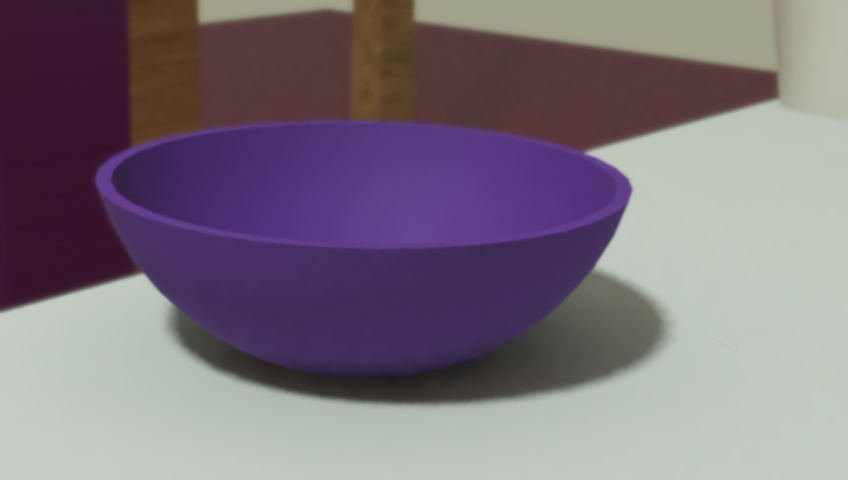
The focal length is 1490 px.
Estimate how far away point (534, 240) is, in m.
0.262
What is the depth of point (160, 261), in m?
0.271
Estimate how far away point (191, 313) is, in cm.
28.0
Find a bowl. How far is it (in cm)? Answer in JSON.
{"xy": [363, 202], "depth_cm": 34.9}
